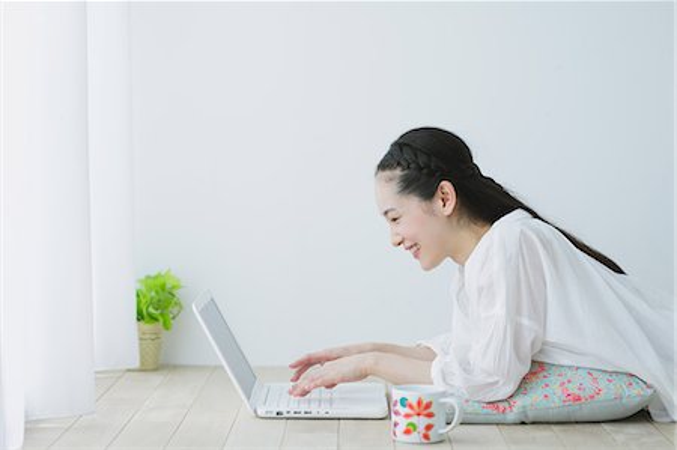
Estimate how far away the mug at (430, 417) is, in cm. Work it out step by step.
Edges: (390, 414), (461, 414)
Real size ~ 11.8 cm
Size in the image = 461 - 390 = 71 px
Focal length ~ 1170 px
Depth = focal length * real size / size in the image = 1170 * 11.8 / 71 = 194.5 cm
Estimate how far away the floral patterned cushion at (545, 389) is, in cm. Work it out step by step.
Edges: (461, 402), (652, 397)
Real size ~ 34.7 cm
Size in the image = sqrt((652 - 461)**2 + (402 - 397)**2) = 191 px
Depth = focal length * real size / size in the image = 1170 * 34.7 / 191 = 212.6 cm
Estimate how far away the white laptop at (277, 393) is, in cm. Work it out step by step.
Edges: (193, 312), (389, 414)
Real size ~ 42.6 cm
Size in the image = sqrt((389 - 193)**2 + (414 - 312)**2) = 221 px
Depth = focal length * real size / size in the image = 1170 * 42.6 / 221 = 225.5 cm
